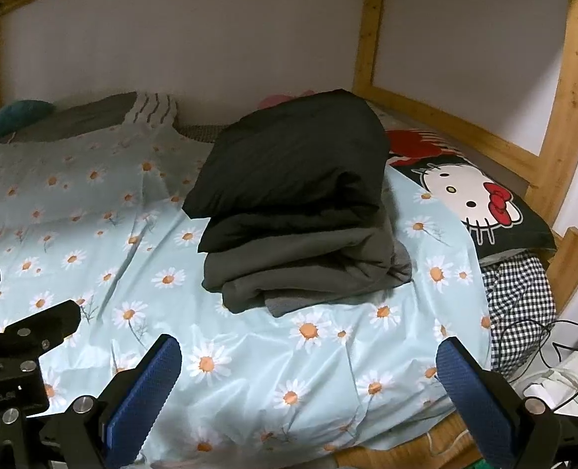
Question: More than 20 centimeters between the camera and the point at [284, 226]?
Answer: Yes

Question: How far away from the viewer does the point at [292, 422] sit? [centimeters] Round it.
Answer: Its depth is about 40 centimeters.

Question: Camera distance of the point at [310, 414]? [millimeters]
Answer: It's roughly 407 millimeters from the lens.

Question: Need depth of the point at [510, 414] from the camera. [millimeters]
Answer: About 59 millimeters from the camera.

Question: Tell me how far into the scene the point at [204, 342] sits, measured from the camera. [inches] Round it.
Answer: Roughly 18 inches.

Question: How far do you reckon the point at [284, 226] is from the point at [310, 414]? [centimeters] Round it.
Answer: My estimate is 30 centimeters.

